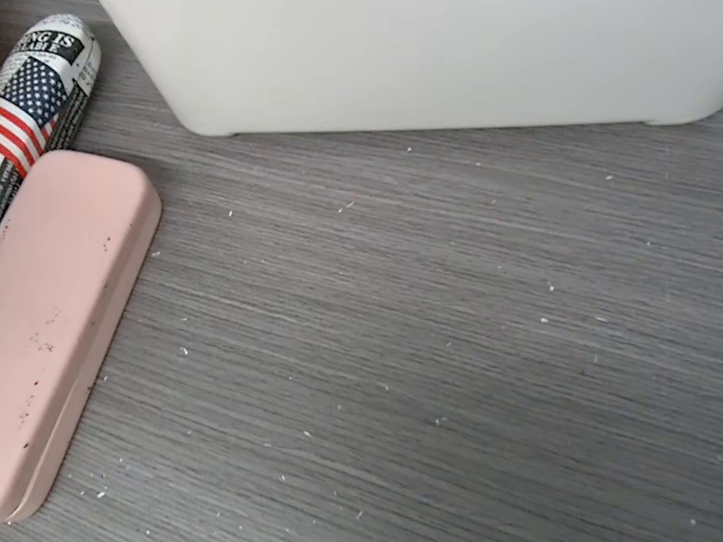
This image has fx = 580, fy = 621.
What is the depth value of the spot at (415, 331)? Answer in m. Just the number. Answer: 0.255
Along the viewing direction, how far away is the spot at (527, 337)? Answer in m. Just the number. Answer: 0.249
Guess how far the spot at (599, 405) is from the lens. Answer in m. Just the number. Answer: 0.236
I need to know: is the spot at (219, 93) over 0.4 m from the camera? Answer: no
Please tell me the depth of the spot at (93, 227) as seen from the camera. Answer in m. Just the number. Answer: 0.255
What's the z-distance of the spot at (620, 354) from the camera? Answer in m. Just the number. Answer: 0.244
